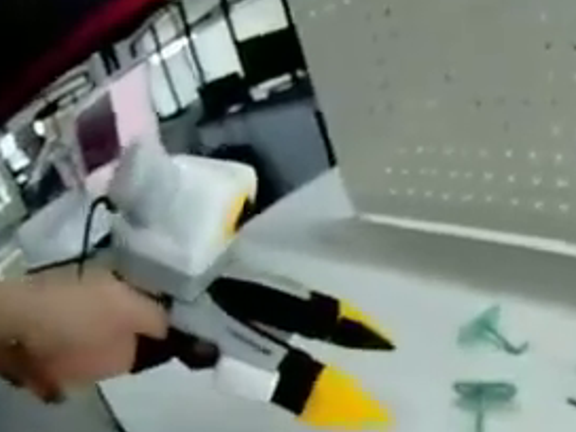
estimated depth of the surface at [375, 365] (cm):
34.0
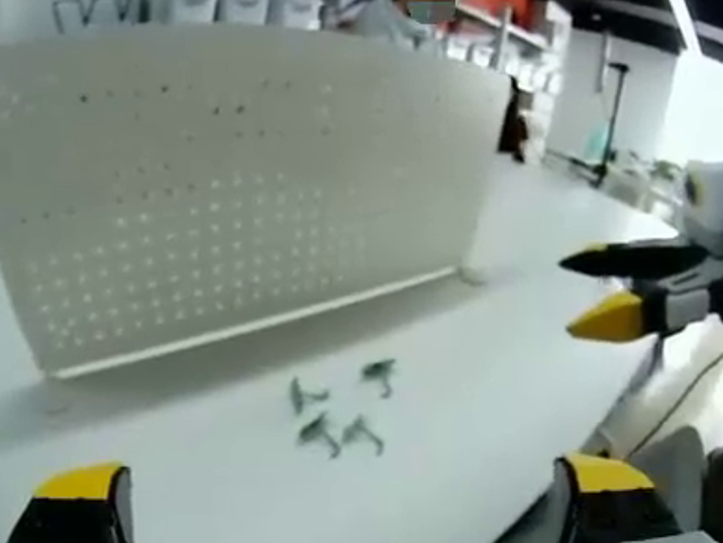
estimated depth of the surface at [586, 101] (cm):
407.3
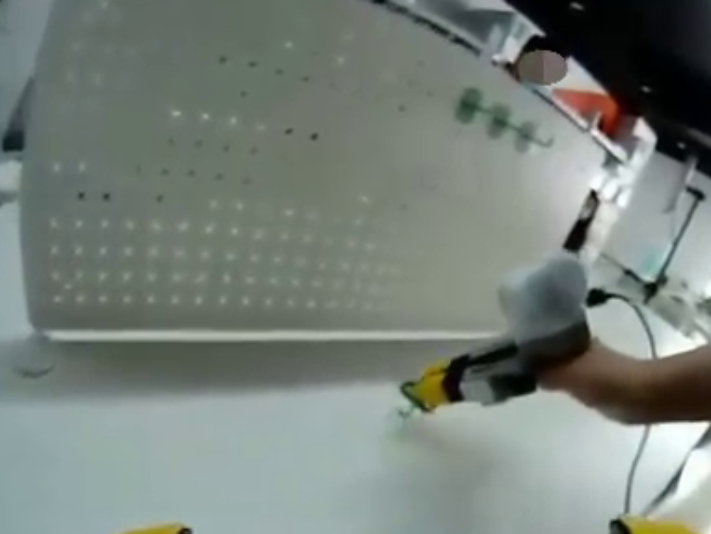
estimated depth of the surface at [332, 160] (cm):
38.0
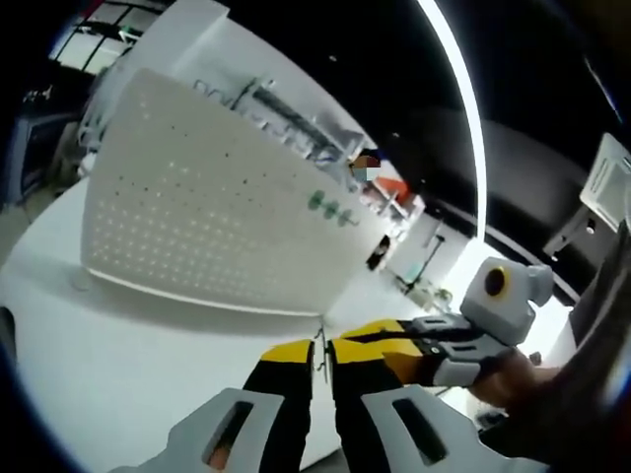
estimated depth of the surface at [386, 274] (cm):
240.9
